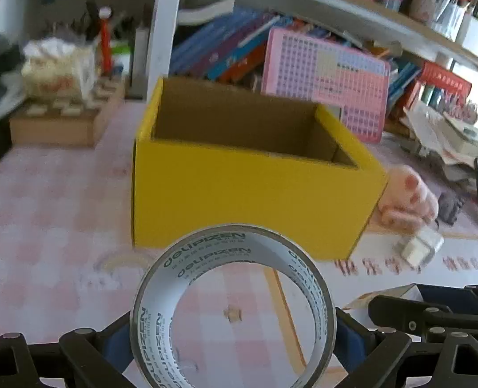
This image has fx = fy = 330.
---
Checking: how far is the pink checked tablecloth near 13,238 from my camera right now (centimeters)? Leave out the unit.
28.6
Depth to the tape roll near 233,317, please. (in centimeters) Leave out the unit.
27.0
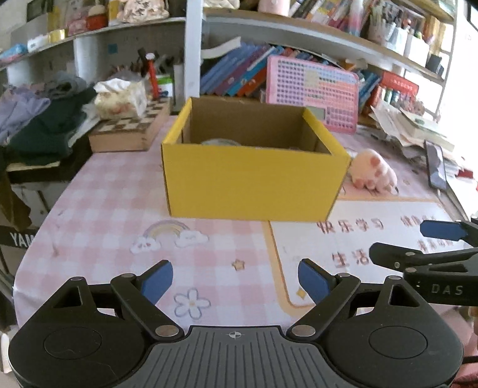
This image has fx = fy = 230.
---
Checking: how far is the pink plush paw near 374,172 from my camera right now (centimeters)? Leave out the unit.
40.2
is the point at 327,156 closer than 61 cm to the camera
Yes
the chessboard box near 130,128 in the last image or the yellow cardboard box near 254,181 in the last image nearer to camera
yellow cardboard box
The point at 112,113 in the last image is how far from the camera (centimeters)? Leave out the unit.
47.4
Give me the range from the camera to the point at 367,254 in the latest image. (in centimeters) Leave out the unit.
30.1
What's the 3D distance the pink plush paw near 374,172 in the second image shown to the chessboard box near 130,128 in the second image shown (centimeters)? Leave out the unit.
50.9
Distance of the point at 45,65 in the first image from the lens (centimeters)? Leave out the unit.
44.6
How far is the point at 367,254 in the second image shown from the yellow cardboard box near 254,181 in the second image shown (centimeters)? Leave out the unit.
20.0
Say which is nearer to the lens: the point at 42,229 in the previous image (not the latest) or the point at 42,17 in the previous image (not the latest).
point at 42,229 in the previous image (not the latest)
